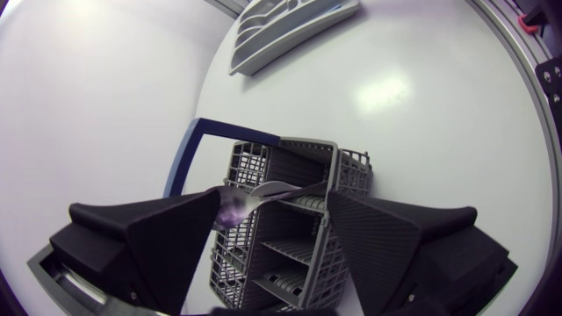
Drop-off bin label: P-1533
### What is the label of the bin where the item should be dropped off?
The item should go to the bin labelled P-1533.

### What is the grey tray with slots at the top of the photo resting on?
The grey tray is resting on a white table.

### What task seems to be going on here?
The gripper seems to be moving a piece of cutlery into or out of a grey basket.

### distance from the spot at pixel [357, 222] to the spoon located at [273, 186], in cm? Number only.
11.9

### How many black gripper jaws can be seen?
There are two black gripper jaws in view.

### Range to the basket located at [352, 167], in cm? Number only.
17.2

